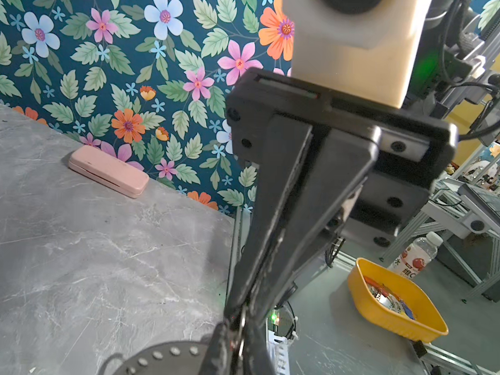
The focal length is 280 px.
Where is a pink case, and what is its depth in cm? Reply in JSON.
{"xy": [90, 163], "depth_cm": 60.6}
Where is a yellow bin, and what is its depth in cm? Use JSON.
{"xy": [421, 328], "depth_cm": 66.0}
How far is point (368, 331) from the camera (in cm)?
65.2
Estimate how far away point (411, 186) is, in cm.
13.3
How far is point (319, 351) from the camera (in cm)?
53.9
